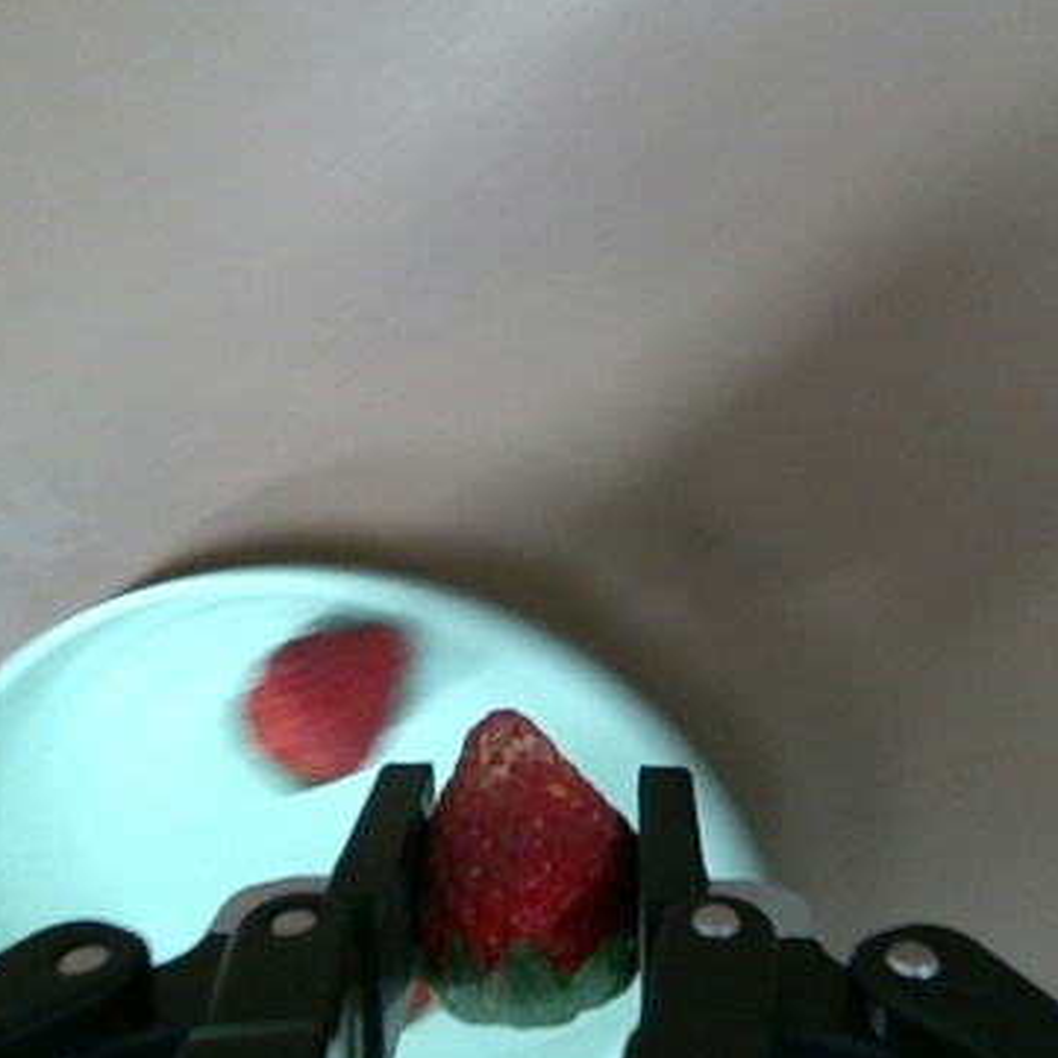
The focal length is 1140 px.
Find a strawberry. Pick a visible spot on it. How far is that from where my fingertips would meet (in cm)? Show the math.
Where the fingertips would meet: at (531, 831), depth ≈ 16.4 cm
Strawberry: at (527, 889), depth ≈ 13.7 cm
Forward = object depth - fingertip depth = 13.7 - 16.4 = -2.7 cm
Right of the fingertips ≈ 0.1 cm
Down from the fingertips ≈ -0.3 cm
Distance = sqrt(forward^2 + right^2 + down^2) = sqrt((-2.7)^2 + 0.1^2 + (-0.3)^2) = 2.7 cm
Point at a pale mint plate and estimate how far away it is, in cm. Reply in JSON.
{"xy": [69, 786], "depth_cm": 26.8}
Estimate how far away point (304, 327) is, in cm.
24.1
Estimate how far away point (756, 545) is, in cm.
24.6
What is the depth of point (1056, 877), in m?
0.264
